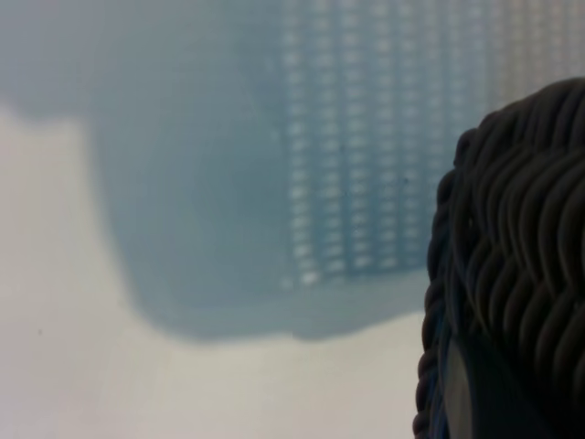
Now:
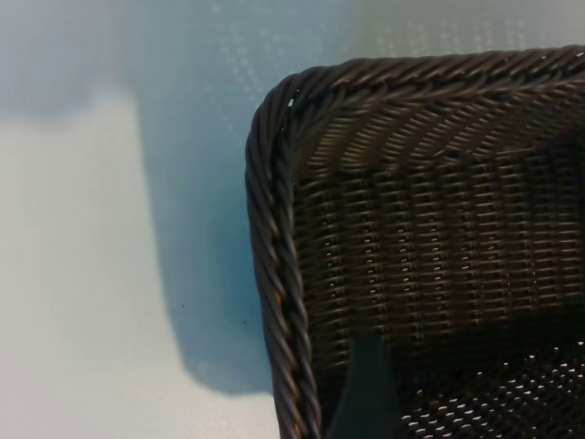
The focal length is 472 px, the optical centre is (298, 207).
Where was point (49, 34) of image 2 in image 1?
out of view
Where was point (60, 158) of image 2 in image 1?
out of view
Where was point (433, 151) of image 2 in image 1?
out of view
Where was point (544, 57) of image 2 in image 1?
out of view
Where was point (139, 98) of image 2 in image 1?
out of view
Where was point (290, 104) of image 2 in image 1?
moved
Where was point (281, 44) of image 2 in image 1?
out of view
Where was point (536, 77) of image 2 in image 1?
out of view
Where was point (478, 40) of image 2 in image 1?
out of view
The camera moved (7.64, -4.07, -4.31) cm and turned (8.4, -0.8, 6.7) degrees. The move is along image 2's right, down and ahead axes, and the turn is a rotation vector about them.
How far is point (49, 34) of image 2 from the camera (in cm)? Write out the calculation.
In image 1: out of view, so can't triangulate
Depth ≈ 19.8 cm
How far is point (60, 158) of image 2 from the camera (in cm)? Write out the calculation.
In image 1: out of view, so can't triangulate
Depth ≈ 19.9 cm
